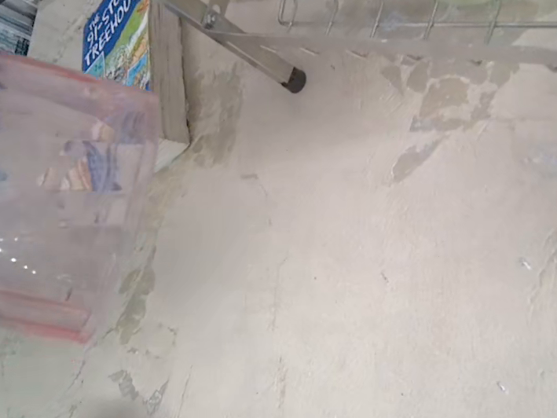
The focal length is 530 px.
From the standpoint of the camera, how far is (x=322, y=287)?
31.9 cm

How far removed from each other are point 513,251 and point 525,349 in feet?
0.138

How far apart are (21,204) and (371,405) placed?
19.5cm

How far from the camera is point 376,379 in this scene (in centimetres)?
28.1

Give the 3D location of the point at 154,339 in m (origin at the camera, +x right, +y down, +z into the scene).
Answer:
(-0.087, 0.089, 0.420)

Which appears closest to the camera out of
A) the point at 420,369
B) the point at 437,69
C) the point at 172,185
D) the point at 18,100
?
the point at 18,100

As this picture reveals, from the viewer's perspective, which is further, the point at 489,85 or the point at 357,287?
the point at 357,287

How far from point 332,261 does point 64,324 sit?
0.570 feet

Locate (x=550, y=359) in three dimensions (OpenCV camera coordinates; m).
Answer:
(0.120, 0.062, 0.221)

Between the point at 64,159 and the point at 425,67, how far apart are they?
209 millimetres

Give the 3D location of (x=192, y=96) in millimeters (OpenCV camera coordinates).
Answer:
(-69, -90, 460)

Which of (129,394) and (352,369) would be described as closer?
(352,369)

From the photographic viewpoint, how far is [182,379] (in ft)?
1.276

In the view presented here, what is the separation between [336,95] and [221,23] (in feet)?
0.274

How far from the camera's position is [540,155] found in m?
0.241

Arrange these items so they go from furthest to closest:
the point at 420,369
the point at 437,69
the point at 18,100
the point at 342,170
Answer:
the point at 342,170, the point at 437,69, the point at 420,369, the point at 18,100

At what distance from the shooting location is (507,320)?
238 millimetres

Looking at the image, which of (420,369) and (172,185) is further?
(172,185)

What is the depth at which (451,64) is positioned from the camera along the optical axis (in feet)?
0.939

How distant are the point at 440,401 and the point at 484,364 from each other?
28 mm

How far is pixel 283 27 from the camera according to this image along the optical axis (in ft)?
1.299

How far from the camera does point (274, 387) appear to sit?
0.329 meters

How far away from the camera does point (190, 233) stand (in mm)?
418
